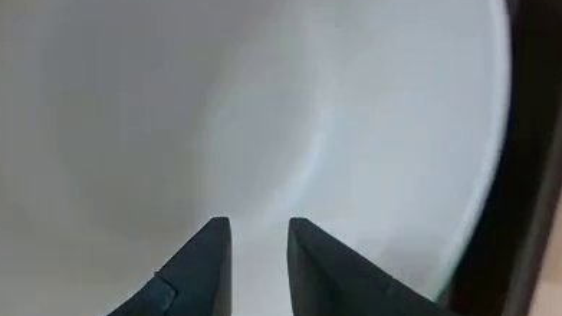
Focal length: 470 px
range the surface at x=321, y=315 to the surface at x=374, y=28	4.1 inches
the surface at x=321, y=315 depth from viewpoint	3.1 inches
lens-to-surface at x=183, y=119 distance	6.7 inches
